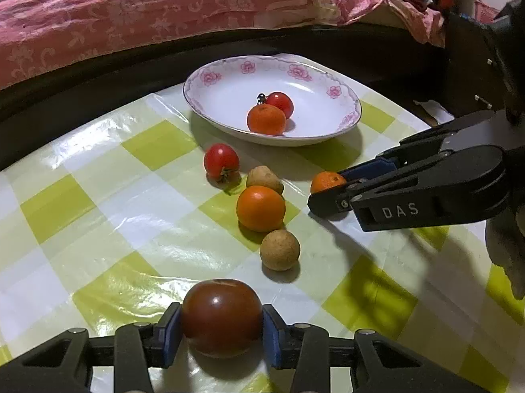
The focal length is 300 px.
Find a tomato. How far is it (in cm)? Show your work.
Location: (221, 159)
Endpoints: (210, 147), (229, 174)
Apparent size = √((229 - 210)² + (174 - 147)²) = 33 px
Physical size ≈ 2.7 cm
Distance from the camera = focal length · physical size / apparent size = 300 · 2.7 / 33 = 24.5 cm
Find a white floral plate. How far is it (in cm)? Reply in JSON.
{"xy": [221, 91], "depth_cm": 30.9}
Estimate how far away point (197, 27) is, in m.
0.301
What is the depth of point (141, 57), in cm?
28.4
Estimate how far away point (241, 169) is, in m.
0.249
